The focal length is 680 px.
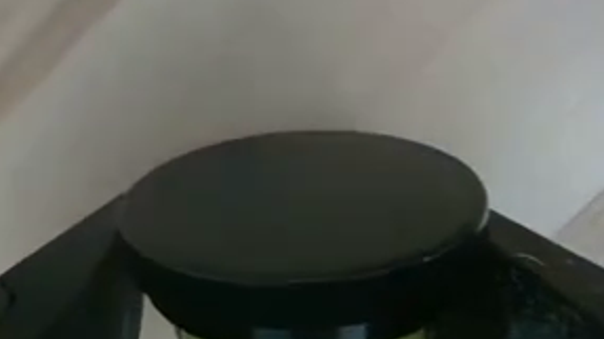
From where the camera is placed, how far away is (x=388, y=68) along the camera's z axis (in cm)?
11.8

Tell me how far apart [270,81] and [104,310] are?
5.1 centimetres

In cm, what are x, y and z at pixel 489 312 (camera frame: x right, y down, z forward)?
(2.2, 1.7, 8.6)

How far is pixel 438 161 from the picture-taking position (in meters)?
0.101

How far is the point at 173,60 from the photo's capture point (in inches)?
4.33

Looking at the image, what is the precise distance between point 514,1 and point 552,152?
2.9cm

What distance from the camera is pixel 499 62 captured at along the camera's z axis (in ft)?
0.402

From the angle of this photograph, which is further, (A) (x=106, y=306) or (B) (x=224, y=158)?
(B) (x=224, y=158)

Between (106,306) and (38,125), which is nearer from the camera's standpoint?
(106,306)

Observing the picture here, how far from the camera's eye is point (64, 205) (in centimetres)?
11.3

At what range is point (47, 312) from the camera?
0.065 meters

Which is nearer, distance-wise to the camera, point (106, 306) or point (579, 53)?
point (106, 306)

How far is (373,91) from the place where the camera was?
0.119 metres

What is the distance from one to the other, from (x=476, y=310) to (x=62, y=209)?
0.068 metres

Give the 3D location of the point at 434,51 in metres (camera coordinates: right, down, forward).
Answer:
(0.023, -0.021, 0.119)

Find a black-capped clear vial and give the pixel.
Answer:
(299, 234)

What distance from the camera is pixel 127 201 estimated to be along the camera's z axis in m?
0.095

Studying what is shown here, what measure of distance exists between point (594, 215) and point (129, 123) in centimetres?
8.8
